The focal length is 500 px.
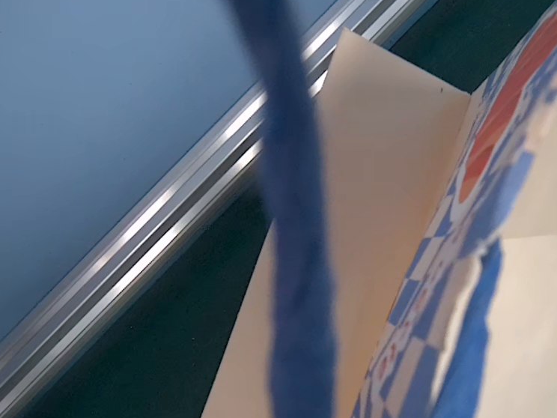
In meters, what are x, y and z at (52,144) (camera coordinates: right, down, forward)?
(-0.146, -0.036, 0.375)

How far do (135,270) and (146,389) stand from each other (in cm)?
9.3

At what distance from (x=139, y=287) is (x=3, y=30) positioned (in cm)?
18.4

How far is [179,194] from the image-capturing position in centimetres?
39.5

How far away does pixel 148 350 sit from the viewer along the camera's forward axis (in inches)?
17.06

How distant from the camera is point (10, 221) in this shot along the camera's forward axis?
39.2 centimetres

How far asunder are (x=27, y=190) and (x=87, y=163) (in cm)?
4.2

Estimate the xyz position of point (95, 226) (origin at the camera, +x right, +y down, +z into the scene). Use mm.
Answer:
(-138, 17, 428)

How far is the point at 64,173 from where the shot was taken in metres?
0.391

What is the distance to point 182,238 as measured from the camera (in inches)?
16.41

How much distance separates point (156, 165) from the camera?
421 mm

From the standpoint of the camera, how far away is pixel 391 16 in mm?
415

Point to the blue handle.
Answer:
(298, 266)

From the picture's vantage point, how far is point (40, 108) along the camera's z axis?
35.8 cm
